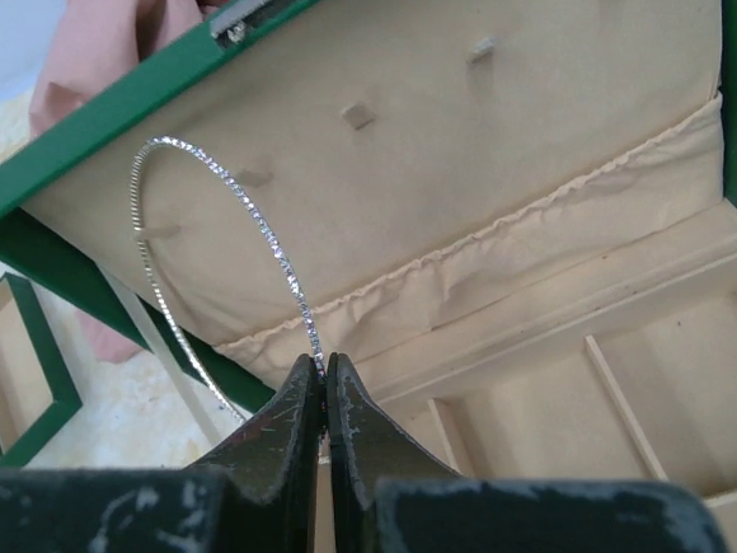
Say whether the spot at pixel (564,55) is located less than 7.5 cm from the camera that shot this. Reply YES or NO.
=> NO
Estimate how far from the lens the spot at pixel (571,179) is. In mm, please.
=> 210
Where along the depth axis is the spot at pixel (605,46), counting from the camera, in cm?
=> 17.0
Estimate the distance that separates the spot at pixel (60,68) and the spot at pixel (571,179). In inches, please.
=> 14.1
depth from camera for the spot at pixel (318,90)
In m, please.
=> 0.162
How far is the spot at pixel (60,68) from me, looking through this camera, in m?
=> 0.379
